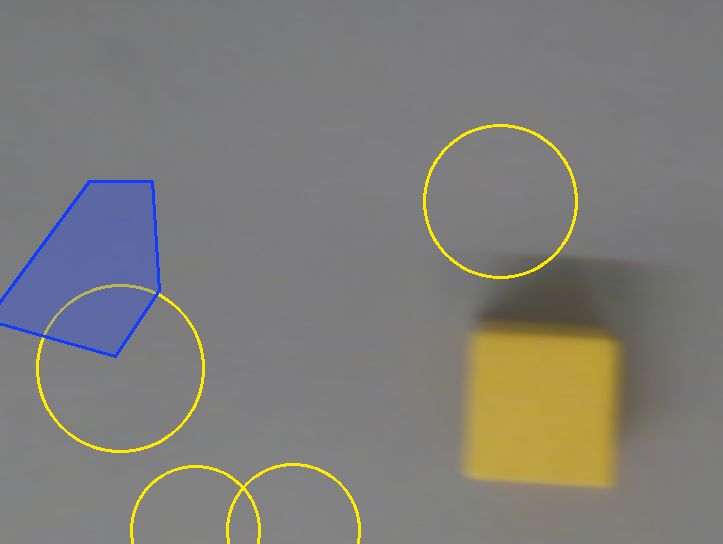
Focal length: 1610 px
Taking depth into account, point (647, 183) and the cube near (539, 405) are 8.7 centimetres apart.
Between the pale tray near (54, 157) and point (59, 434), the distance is 8.8 centimetres.
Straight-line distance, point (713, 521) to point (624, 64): 14.9 centimetres.
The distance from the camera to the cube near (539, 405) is 47.5 centimetres.
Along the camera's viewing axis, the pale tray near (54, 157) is 52.6 centimetres out.
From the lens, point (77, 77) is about 52.4 centimetres away.
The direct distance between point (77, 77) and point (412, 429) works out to 15.5 centimetres.
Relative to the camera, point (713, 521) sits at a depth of 51.8 centimetres.
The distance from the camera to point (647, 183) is 51.2 centimetres.
